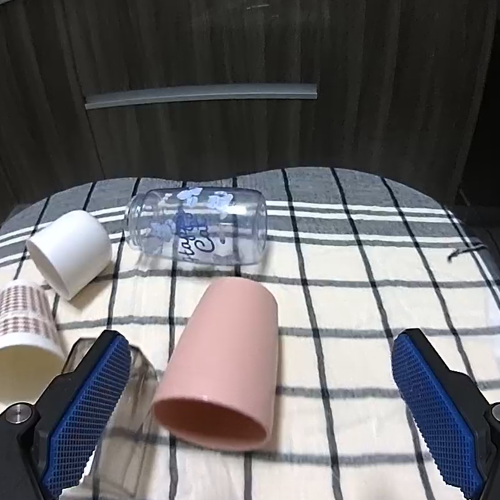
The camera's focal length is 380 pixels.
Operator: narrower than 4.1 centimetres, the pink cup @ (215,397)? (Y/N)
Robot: N
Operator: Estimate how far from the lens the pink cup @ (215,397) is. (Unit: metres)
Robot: Maybe 0.190 metres.
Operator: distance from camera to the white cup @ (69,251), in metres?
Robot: Depth: 0.305 metres.
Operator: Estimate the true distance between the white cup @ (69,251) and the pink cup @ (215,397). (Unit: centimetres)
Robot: That's roughly 19.7 centimetres.
